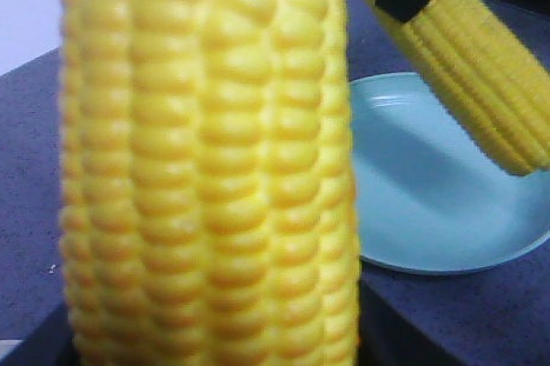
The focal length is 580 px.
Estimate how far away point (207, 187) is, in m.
0.07
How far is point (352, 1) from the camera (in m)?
0.65
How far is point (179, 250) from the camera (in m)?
0.08
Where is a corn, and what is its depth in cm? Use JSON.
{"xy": [211, 243], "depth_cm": 7.6}
